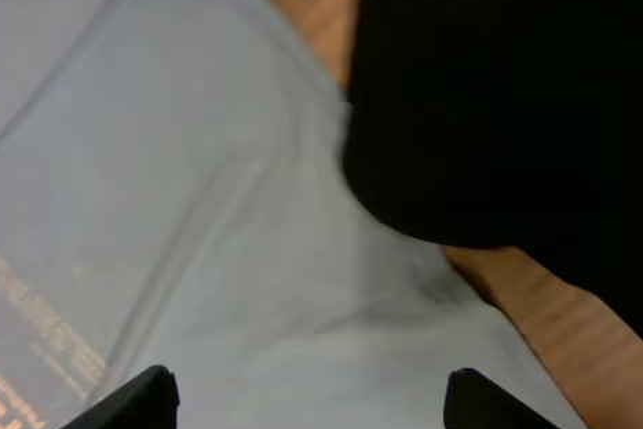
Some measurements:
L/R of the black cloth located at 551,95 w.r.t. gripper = right
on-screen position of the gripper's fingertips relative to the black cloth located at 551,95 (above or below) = below
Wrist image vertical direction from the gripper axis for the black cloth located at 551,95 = up
